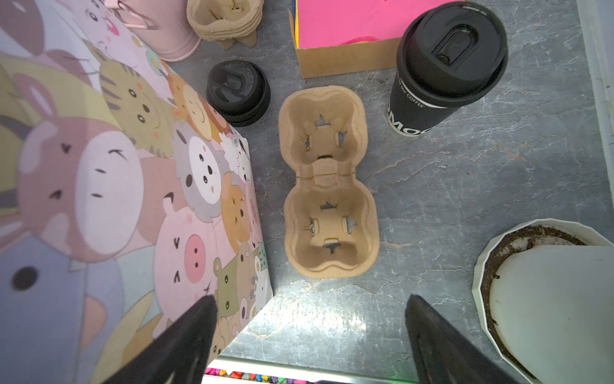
Q: Which side should I shove the lid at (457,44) from, right or left, so it slides out of the frame across the more distant side edge?
A: right
Q: Moving sideways at a steady speed, the lid would exit the picture quickest by heading which way, left or right?
A: right
